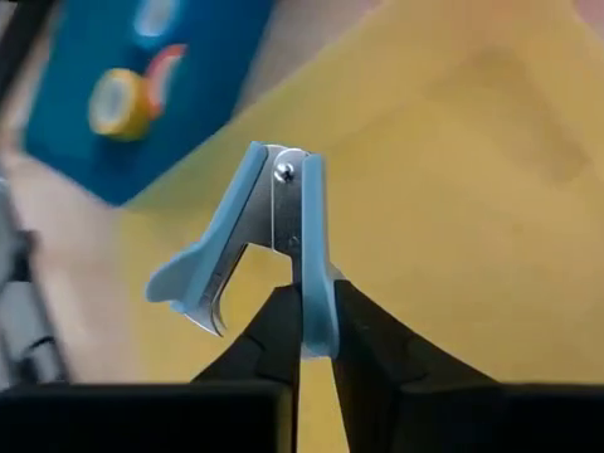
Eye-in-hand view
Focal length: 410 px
Question: How far away from the viewer does the point at x=237, y=350 sit? Tell me briefly.
Answer: Maybe 0.067 metres.

Question: what is distance of the point at x=267, y=257 to the camera
Tell me briefly.
Answer: 0.281 metres or so.

Question: At what distance from the camera does the point at x=157, y=206 appear? Tell me briefly.
Answer: Its depth is about 0.352 metres.

Question: What's the distance from my viewpoint to the point at x=306, y=281? Tell me briefly.
Answer: I'd say 0.098 metres.

